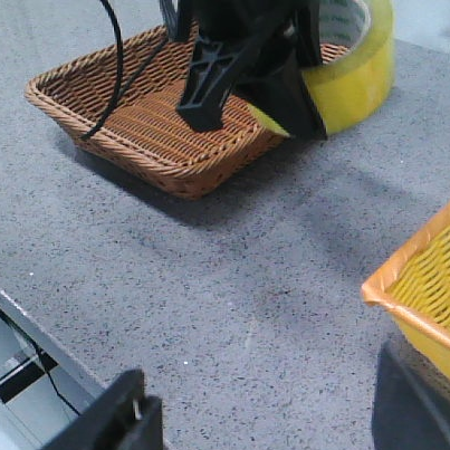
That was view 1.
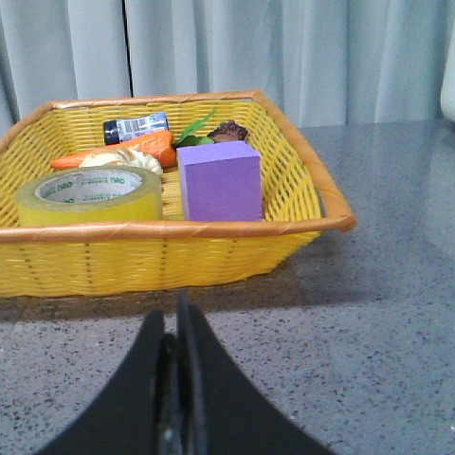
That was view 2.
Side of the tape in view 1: right.
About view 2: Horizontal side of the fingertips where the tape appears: left
